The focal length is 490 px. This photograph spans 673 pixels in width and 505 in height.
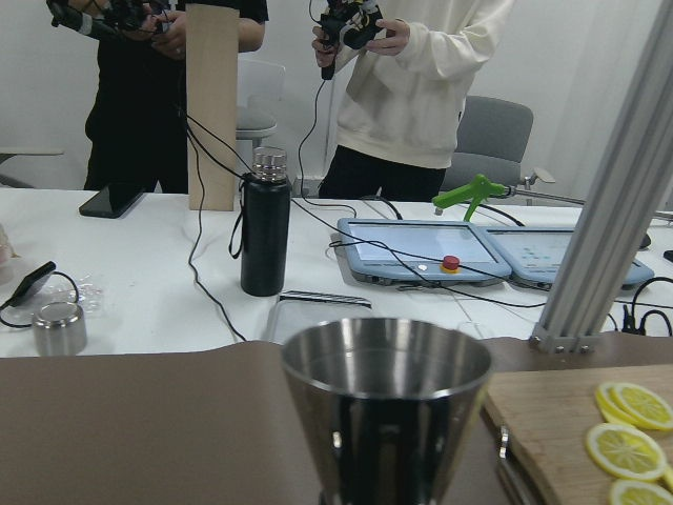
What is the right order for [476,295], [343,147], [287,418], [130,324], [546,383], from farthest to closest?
[343,147] > [476,295] > [130,324] > [546,383] > [287,418]

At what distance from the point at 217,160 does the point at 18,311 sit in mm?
470

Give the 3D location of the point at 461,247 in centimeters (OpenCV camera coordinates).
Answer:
(24.2, -1.5, 95.6)

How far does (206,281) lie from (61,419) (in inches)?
16.24

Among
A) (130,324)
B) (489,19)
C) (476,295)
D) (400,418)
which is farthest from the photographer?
(489,19)

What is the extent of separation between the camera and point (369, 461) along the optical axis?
174 mm

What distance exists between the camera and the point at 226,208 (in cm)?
104.5

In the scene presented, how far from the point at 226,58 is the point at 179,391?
68.9cm

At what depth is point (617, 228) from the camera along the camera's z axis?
1.574 ft

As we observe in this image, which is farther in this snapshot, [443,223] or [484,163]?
[484,163]

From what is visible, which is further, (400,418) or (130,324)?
(130,324)

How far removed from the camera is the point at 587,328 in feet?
1.766

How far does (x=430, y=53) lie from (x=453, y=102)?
0.251 meters

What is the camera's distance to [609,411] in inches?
17.54

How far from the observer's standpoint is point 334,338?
0.704 feet

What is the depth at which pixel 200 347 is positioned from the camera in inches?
25.47

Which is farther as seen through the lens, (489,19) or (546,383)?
(489,19)

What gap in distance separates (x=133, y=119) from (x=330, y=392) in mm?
1288

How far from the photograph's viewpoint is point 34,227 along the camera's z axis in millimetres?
881

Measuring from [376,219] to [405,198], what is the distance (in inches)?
18.89

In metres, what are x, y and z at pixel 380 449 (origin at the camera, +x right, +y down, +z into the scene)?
(0.015, 0.068, 0.171)

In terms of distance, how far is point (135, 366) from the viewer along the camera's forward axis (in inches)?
17.87

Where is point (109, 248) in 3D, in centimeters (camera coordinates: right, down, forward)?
(-39.5, -1.1, 85.1)
